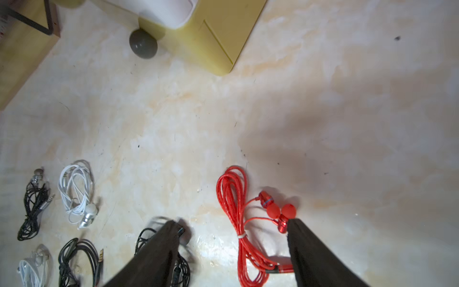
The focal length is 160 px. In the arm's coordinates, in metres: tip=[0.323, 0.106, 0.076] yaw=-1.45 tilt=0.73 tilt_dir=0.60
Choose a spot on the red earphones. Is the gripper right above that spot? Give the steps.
Red earphones: at (231, 198)
Spot straight below the gripper: (258, 208)
Gap right in the picture ≈ -0.026 m
Gap up in the picture ≈ 0.008 m
Picture right, in the arm's axes = (cos(yaw), sin(yaw)) = (cos(-1.45), sin(-1.45)) = (0.121, -0.993)
Picture up, in the arm's axes = (-sin(yaw), cos(yaw)) = (0.993, 0.121)
Move = gap right * picture right + gap up * picture up = -0.026 * (0.121, -0.993) + 0.008 * (0.993, 0.121) = (0.005, 0.027) m
Target = tip + move = (0.323, 0.106) + (0.005, 0.027) = (0.328, 0.133) m
Distance to move = sqrt(0.005^2 + 0.027^2) = 0.027 m
Lined up (within 0.02 m)? 0.027 >= 0.02, so no
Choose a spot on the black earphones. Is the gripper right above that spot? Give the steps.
Black earphones: at (184, 272)
Spot straight below the gripper: (258, 208)
Gap right in the picture ≈ -0.078 m
Gap up in the picture ≈ -0.065 m
Picture right, in the arm's axes = (cos(yaw), sin(yaw)) = (cos(-1.45), sin(-1.45)) = (0.121, -0.993)
Picture up, in the arm's axes = (-sin(yaw), cos(yaw)) = (0.993, 0.121)
Move = gap right * picture right + gap up * picture up = -0.078 * (0.121, -0.993) + (-0.065) * (0.993, 0.121) = (-0.074, 0.070) m
Target = tip + move = (0.323, 0.106) + (-0.074, 0.070) = (0.249, 0.176) m
Distance to move = sqrt((-0.074)^2 + 0.070^2) = 0.102 m
Lined up (within 0.02 m)? 0.102 >= 0.02, so no
